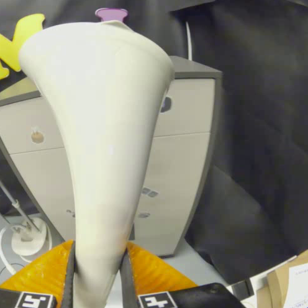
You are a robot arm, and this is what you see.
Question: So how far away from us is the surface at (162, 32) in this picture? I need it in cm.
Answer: 76.0

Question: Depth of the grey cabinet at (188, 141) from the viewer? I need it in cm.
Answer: 45.8

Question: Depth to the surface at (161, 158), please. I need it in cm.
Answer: 48.3

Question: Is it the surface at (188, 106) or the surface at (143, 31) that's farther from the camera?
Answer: surface at (143, 31)

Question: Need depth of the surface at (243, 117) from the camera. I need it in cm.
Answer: 65.4

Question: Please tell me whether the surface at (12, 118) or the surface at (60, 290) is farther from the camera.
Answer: surface at (12, 118)

